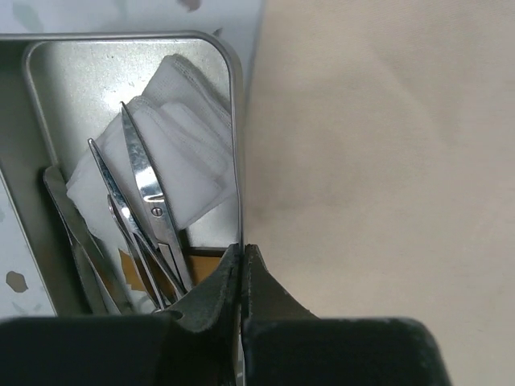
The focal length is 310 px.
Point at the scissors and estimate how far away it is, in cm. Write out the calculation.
Location: (147, 181)
Edges: (142, 201), (164, 193)
Span in the image = √((164 - 142)² + (201 - 193)²) = 23 px
Actual span ≈ 1.1 cm
Depth = focal length × actual span / span in the image = 310 × 1.1 / 23 = 14.8 cm
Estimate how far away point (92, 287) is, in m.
0.191
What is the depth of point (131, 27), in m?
0.134
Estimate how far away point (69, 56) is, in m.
0.140
